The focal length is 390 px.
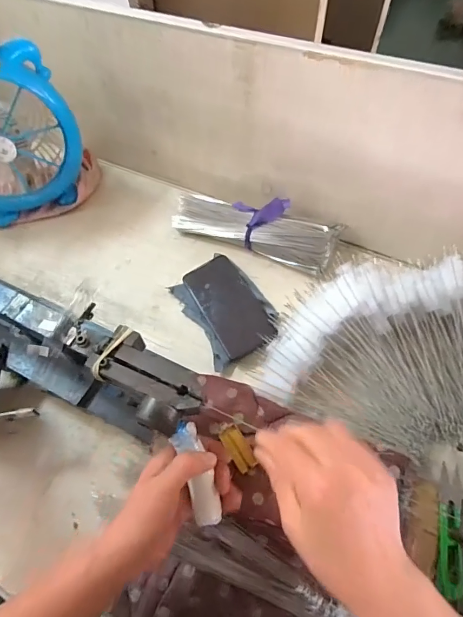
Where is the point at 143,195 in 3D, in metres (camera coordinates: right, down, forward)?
(-0.162, -0.207, 0.705)

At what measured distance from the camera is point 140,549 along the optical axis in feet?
1.04

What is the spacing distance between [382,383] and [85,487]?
38.5cm

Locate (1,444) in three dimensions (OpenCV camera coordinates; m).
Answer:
(-0.290, 0.173, 0.488)

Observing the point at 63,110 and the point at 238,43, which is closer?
the point at 238,43

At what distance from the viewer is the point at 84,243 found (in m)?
0.66

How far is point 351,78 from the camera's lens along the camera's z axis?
455 millimetres

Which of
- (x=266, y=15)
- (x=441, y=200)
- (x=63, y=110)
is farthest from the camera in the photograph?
(x=266, y=15)

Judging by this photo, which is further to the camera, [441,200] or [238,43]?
[441,200]

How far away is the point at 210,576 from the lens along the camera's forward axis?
404 millimetres

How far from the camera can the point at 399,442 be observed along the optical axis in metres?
0.48

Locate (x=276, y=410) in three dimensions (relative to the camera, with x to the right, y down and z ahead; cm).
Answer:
(5.1, 11.5, 43.6)

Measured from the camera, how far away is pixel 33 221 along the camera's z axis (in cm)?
68.7

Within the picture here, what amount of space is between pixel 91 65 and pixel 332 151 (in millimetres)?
404

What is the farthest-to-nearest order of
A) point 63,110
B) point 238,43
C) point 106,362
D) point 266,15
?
point 266,15 → point 63,110 → point 238,43 → point 106,362

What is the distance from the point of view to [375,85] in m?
0.45

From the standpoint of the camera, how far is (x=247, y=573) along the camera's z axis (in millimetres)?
403

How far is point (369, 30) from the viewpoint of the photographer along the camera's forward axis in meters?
1.99

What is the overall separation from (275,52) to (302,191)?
0.20 m

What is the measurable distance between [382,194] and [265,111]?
0.676 feet

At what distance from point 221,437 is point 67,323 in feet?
0.66

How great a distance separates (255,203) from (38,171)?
414 millimetres

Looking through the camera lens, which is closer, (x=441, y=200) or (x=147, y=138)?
(x=441, y=200)
